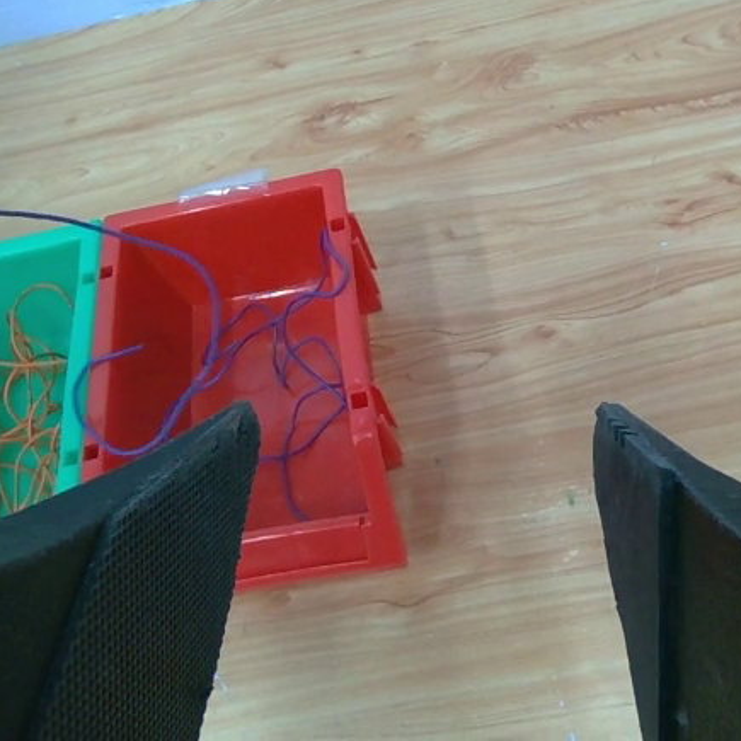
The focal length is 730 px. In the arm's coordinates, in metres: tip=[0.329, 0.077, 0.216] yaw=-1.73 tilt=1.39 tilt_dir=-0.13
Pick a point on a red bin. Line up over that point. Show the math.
Red bin: pixel (252, 203)
Going straight down, the gripper lands at: (511, 597)
Gap right in the picture ≈ -0.111 m
Gap up in the picture ≈ 0.170 m
Picture right, in the arm's axes = (cos(yaw), sin(yaw)) = (cos(-1.73), sin(-1.73)) = (-0.159, -0.987)
Picture up, in the arm's axes = (-sin(yaw), cos(yaw)) = (0.987, -0.159)
Move = gap right · picture right + gap up · picture up = -0.111 · (-0.159, -0.987) + 0.170 · (0.987, -0.159) = (0.185, 0.083) m
New position = tip + move = (0.329, 0.077) + (0.185, 0.083) = (0.514, 0.160) m
Distance to move = √(0.185² + 0.083²) = 0.203 m
Lined up before the move (within 0.02 m)? 0.203 ≥ 0.02, so no
